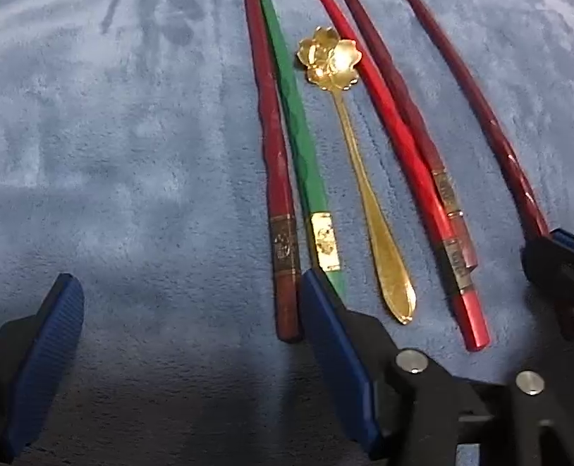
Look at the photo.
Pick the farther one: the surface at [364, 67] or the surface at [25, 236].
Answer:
The surface at [364, 67].
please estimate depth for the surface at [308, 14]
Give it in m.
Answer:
0.188 m.
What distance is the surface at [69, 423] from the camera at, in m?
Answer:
0.101 m.
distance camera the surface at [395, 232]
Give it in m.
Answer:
0.151 m.
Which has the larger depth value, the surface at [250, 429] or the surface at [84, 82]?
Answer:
The surface at [84, 82].
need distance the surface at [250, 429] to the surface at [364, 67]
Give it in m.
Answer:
0.146 m.
